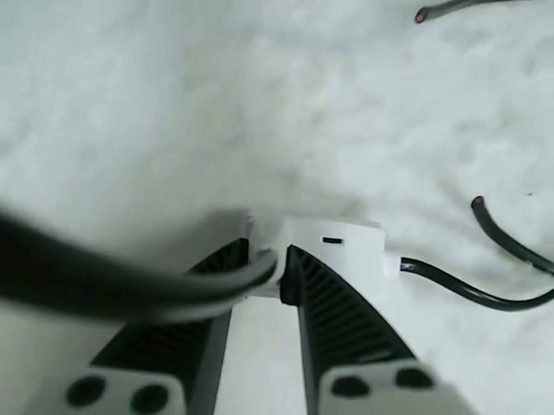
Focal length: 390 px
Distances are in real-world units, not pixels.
distance from pixel <483, 145> to pixel <509, 368> is roughly 82 mm
distance from pixel <105, 28> to pixel <359, 140> is roughly 104 mm
distance from pixel <61, 53> to pixel <28, 162> is roughly 42 mm
